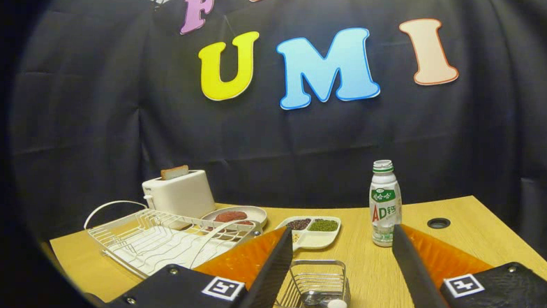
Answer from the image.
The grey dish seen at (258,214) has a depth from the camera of 660 mm.
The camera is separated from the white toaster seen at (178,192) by 627 mm.
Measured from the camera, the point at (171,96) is 1011 mm away.
